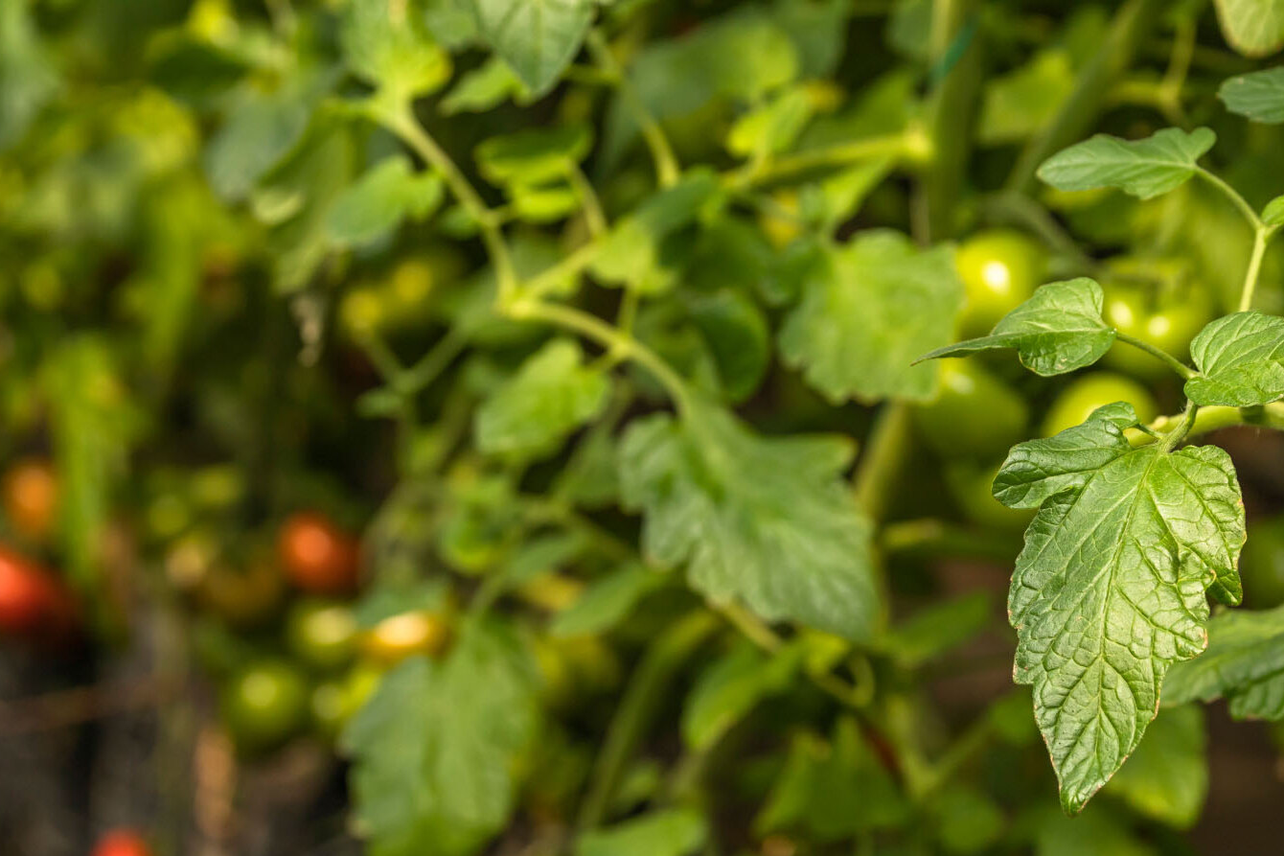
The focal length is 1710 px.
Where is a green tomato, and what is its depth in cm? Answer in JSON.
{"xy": [971, 411], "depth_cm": 44.2}
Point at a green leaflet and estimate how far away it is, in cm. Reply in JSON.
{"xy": [1113, 584], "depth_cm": 30.8}
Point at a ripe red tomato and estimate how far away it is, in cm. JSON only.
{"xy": [11, 591], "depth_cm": 79.1}
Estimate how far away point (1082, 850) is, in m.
0.440
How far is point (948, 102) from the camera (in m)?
0.450
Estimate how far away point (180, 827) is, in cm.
78.0
